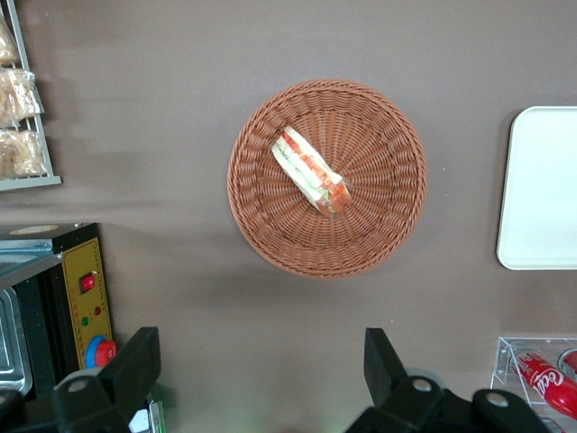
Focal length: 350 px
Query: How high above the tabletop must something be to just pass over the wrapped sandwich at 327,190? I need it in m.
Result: ~0.130 m
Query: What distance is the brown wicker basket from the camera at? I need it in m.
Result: ~0.543 m
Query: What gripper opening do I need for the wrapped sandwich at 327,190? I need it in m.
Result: ~0.048 m
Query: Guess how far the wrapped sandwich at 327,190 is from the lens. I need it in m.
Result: ~0.441 m
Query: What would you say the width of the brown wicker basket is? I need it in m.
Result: ~0.289 m
